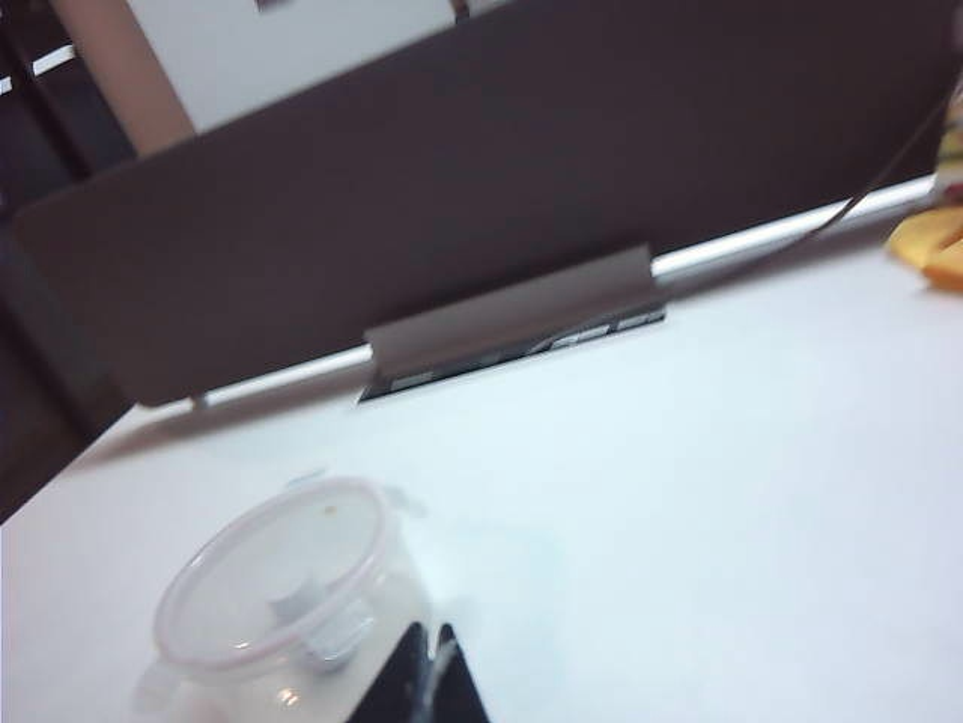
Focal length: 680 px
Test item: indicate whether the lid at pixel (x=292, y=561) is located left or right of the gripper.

Left.

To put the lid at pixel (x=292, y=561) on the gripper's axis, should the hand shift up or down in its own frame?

Down.

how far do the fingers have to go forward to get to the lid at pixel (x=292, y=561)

24.4 cm.

